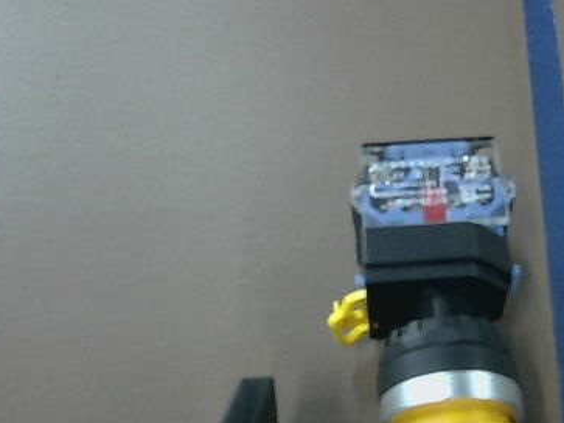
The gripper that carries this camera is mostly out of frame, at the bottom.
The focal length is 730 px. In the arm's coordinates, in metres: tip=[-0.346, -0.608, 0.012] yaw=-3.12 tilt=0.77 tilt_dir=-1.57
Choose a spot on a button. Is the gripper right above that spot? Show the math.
Button: at (438, 271)
Where the gripper would land: (444, 410)
Offset right in the picture ~ -0.002 m
Offset up in the picture ~ 0.022 m
Picture right, in the arm's axes = (cos(yaw), sin(yaw)) = (cos(-3.12), sin(-3.12)) = (-1.000, -0.022)
Picture up, in the arm's axes = (-sin(yaw), cos(yaw)) = (0.022, -1.000)
Move = offset right * picture right + offset up * picture up = -0.002 * (-1.000, -0.022) + 0.022 * (0.022, -1.000) = (0.002, -0.022) m
Target = tip + move = (-0.346, -0.608) + (0.002, -0.022) = (-0.344, -0.630) m
Length of the move = sqrt(0.002**2 + (-0.022)**2) = 0.022 m
Lined up (within 0.02 m)? 0.022 >= 0.02, so no
